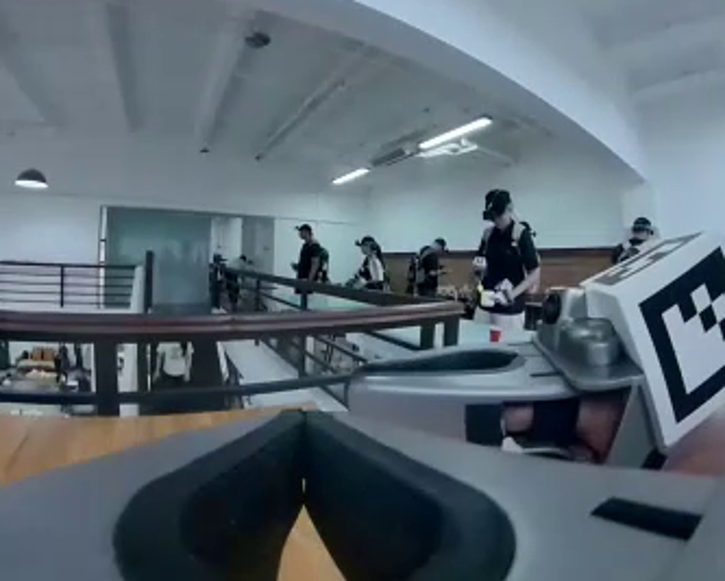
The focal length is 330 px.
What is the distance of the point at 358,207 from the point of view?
6.863m

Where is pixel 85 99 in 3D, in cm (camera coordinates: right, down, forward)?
(-422.4, -296.0, 344.5)

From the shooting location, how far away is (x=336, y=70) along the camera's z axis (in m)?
3.490

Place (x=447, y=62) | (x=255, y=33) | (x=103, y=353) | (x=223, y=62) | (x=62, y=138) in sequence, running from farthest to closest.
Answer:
(x=62, y=138), (x=223, y=62), (x=255, y=33), (x=447, y=62), (x=103, y=353)

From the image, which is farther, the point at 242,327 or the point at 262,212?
the point at 262,212

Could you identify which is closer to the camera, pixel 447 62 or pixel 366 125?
pixel 447 62

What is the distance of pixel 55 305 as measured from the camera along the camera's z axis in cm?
451.1

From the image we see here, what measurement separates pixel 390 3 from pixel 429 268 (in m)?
3.991

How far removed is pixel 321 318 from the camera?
1087 millimetres

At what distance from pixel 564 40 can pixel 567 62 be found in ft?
0.868

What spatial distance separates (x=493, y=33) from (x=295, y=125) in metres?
3.929

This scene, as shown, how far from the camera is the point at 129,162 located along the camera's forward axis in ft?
15.675

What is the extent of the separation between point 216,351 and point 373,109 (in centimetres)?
499.6

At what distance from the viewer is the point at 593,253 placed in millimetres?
4154

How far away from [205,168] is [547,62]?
570.9 centimetres

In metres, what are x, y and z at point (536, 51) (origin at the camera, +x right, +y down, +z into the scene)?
(1.234, -1.538, 1.792)

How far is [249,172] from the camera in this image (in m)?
5.848

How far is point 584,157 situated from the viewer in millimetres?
4157

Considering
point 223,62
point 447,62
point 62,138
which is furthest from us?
point 62,138

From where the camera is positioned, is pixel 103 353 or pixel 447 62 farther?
pixel 447 62

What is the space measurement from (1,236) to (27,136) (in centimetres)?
195.1

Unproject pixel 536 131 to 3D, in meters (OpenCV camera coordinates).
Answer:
(2.722, -2.316, 4.491)

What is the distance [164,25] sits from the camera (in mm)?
2467
